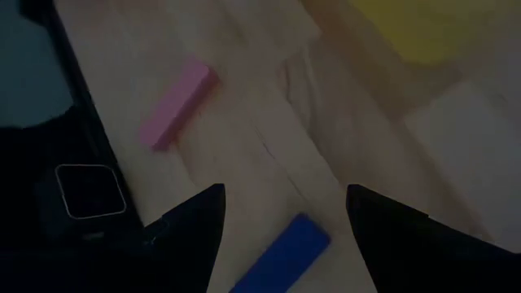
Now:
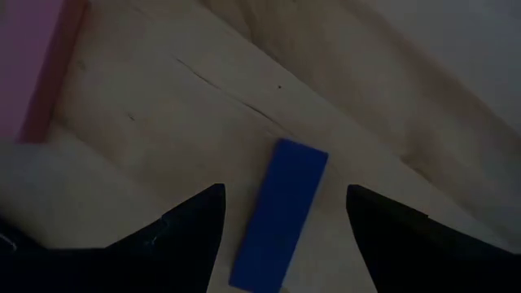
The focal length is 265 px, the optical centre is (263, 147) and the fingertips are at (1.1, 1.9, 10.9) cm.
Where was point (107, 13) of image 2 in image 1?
[229, 88]
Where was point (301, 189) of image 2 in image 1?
[296, 255]
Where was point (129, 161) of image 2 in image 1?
[201, 182]
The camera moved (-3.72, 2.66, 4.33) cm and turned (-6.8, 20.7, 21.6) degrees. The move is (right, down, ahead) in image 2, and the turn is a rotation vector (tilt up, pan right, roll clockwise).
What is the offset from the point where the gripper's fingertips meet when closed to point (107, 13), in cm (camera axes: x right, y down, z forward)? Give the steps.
In image 1: (229, 88)
Lens distortion: small
Corrected for the turn = (229, 88) rotated by (6.8, -20.7, -21.6) degrees = (90, 83)
Parallax in y = 83 - 13 = 70 px
Pixels from centre = 83 - 147 = -64 px
Depth = (focal length × move down - pixels from centre × move ahead) / parallax = (265 × 2.66 - (-64) × 4.33) / 70 = (704.9 - (-277.12)) / 70 = 982.02 / 70 = 14.0 cm
Right of the camera = (x - centre x) × depth / focal length = (107 - 263) × 14.0 / 265 = -8.2 cm
Down from the camera = (y - centre y) × depth / focal length = (13 - 147) × 14.0 / 265 = -7.1 cm
From the fingertips = (right, down, depth) - fingertips = (-8.2, -7.1, 14.0) - (1.1, 1.9, 10.9) = (-9.3, -9.0, 3.1) cm
Between the fingers? no
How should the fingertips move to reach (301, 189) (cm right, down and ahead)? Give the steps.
In image 1: (296, 255)
Lens distortion: small
Corrected for the turn = (296, 255) rotated by (6.8, -20.7, -21.6) degrees = (232, 219)
Parallax in x = 232 - 301 = -69 px
Pixels from centre = 232 - 263 = -31 px
Depth = (focal length × move right - pixels from centre × move ahead) / parallax = (265 × (-3.72) - (-31) × 4.33) / (-69) = (-985.8 - (-134.23)) / (-69) = -851.57 / (-69) = 12.3 cm
Right of the camera = (x - centre x) × depth / focal length = (301 - 263) × 12.3 / 265 = 1.8 cm
Down from the camera = (y - centre y) × depth / focal length = (189 - 147) × 12.3 / 265 = 1.9 cm
From the fingertips = (right, down, depth) - fingertips = (1.8, 1.9, 12.3) - (1.1, 1.9, 10.9) = (0.7, 0.0, 1.4) cm
Between the fingers? maybe
